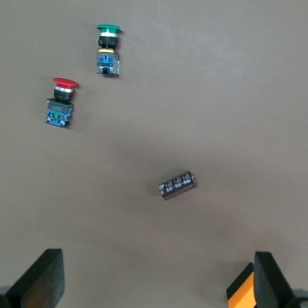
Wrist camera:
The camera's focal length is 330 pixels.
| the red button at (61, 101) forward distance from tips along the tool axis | 0.391 m. |
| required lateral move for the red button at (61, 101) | Left. |
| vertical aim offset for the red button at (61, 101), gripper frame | 0.083 m up. |
